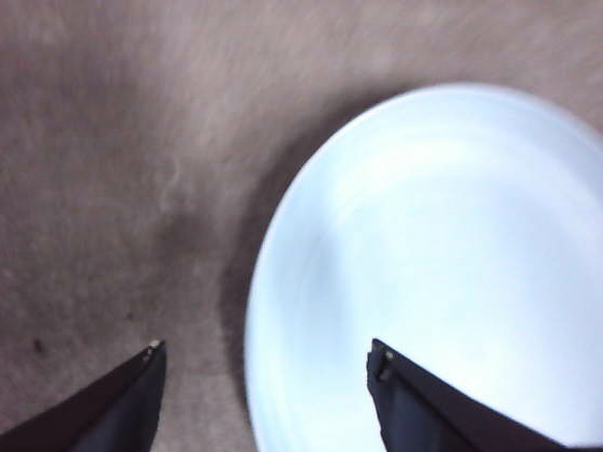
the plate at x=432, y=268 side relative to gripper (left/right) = right
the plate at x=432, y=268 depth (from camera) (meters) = 0.20
